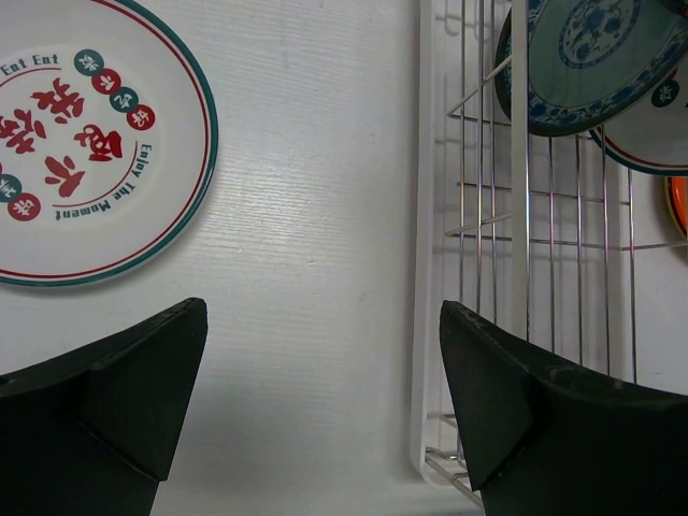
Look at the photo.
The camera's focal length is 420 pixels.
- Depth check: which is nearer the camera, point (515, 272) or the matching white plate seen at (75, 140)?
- point (515, 272)
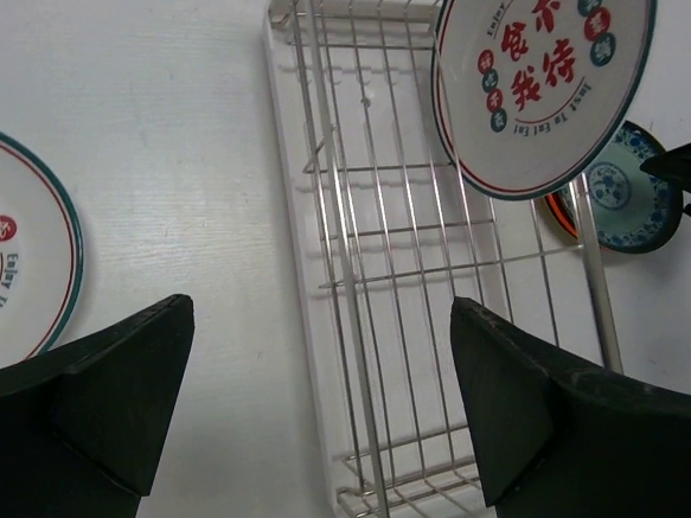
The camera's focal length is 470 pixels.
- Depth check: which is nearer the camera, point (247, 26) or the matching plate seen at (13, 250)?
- the matching plate seen at (13, 250)
